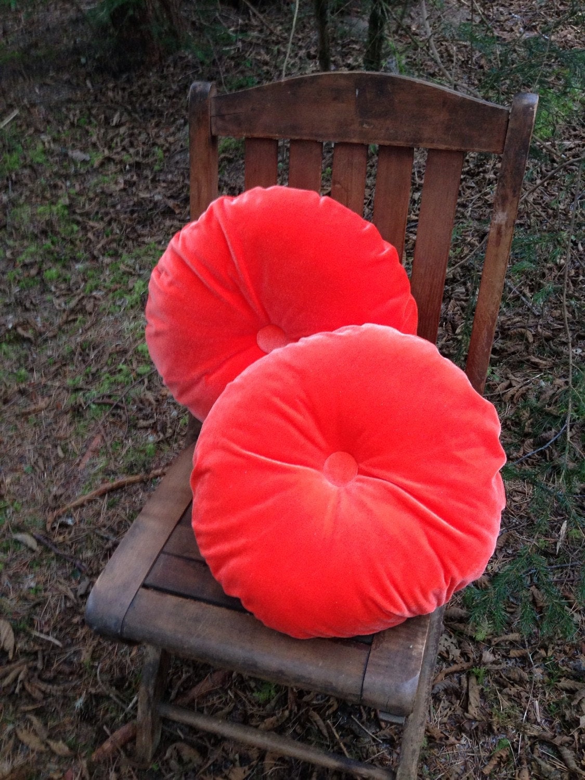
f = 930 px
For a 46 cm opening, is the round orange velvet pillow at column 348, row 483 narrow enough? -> yep
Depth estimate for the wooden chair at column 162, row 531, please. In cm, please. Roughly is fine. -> 121 cm
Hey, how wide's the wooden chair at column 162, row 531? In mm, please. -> 438 mm
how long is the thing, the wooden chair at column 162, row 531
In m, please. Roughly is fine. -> 0.89 m
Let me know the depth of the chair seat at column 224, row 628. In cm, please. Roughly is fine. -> 110 cm
